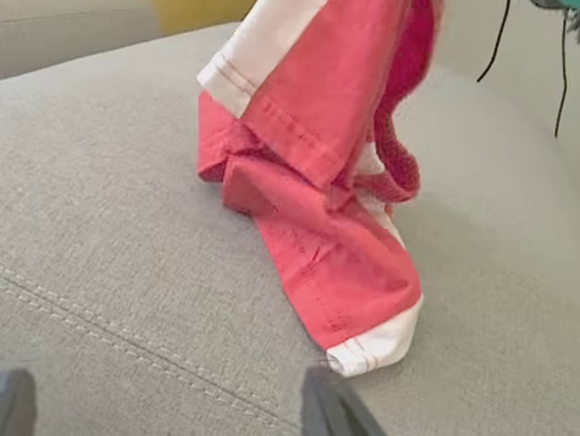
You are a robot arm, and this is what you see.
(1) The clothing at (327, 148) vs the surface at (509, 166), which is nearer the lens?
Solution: clothing at (327, 148)
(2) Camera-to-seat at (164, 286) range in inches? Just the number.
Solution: 13
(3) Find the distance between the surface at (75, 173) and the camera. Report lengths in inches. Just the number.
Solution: 15
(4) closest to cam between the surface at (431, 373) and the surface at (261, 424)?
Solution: surface at (261, 424)
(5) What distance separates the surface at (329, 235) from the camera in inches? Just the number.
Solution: 13
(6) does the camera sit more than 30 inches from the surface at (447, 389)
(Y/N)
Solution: N.
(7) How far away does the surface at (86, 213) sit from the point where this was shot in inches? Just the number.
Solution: 14
